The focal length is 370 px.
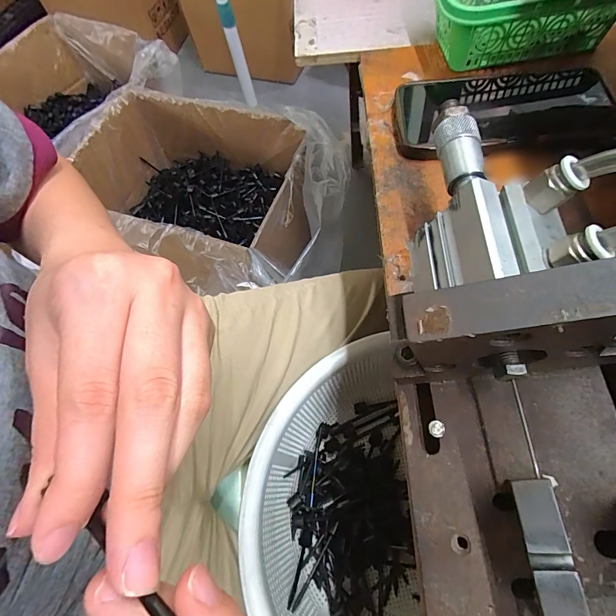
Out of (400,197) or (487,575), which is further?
(400,197)

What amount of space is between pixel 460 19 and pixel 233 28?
36.94 inches

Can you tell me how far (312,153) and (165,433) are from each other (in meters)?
0.611

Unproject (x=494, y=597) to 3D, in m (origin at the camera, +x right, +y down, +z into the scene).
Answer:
(0.076, 0.117, 0.148)

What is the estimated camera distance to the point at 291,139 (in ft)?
2.434

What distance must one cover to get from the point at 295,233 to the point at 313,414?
1.159 ft

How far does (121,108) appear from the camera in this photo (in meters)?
0.785

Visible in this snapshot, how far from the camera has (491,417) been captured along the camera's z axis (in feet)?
0.562

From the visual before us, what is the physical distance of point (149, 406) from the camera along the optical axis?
0.380 feet

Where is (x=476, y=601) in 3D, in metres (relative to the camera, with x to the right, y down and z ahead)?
(0.070, 0.120, 0.150)

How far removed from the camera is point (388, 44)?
350 mm

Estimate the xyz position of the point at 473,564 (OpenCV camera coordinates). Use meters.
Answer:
(0.071, 0.109, 0.155)

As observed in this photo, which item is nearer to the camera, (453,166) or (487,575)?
(487,575)

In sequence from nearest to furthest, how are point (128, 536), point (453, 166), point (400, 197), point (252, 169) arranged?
point (128, 536), point (453, 166), point (400, 197), point (252, 169)

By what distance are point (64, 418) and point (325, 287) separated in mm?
341

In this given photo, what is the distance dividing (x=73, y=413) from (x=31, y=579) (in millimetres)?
177

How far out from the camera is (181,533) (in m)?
0.329

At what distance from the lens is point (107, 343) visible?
123 millimetres

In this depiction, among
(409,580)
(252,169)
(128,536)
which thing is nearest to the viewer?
(128,536)

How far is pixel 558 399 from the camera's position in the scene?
6.37 inches

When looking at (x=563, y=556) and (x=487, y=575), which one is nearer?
(x=563, y=556)

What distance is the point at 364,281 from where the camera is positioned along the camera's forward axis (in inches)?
17.48

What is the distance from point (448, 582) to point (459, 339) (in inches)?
4.35
